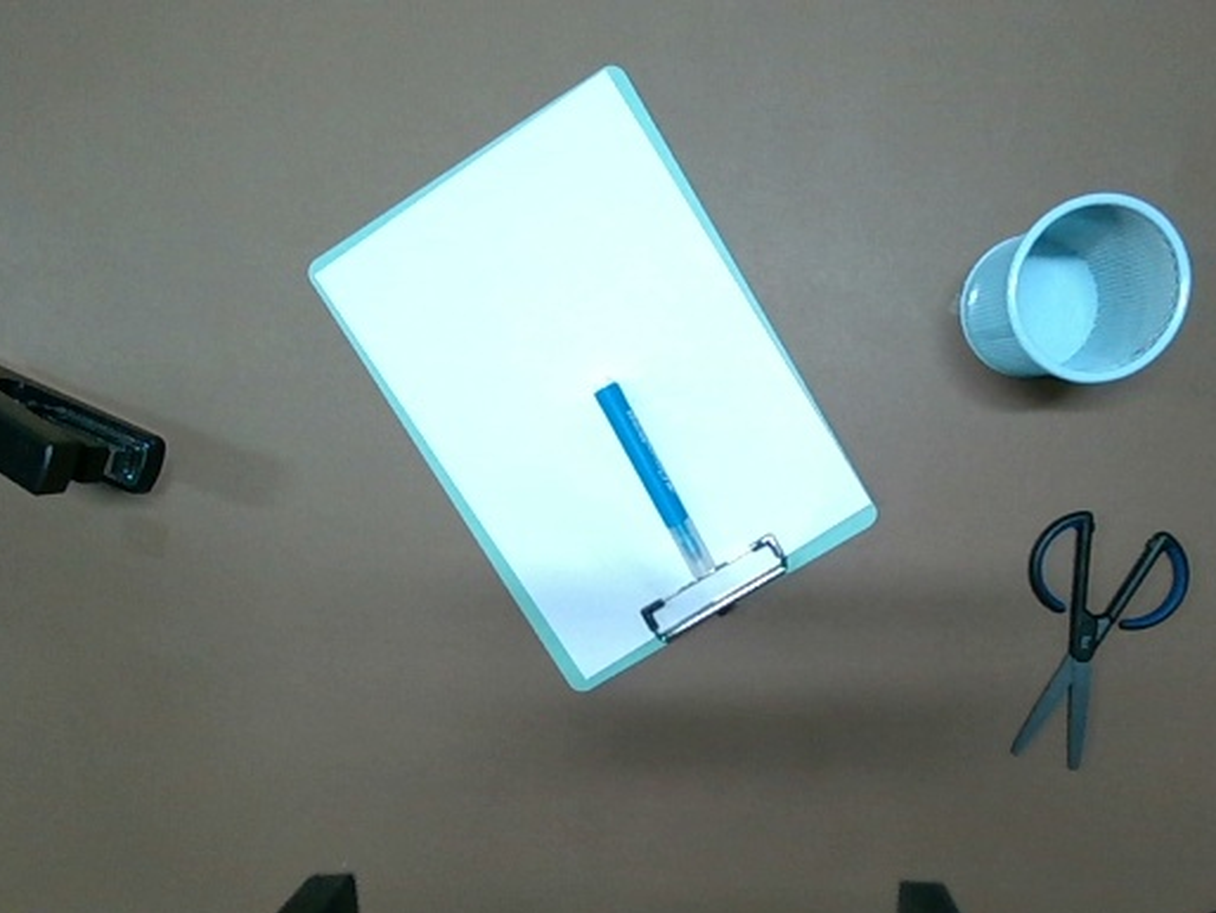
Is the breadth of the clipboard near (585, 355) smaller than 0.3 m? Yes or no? yes
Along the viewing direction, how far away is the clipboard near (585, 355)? It's about 551 mm away.
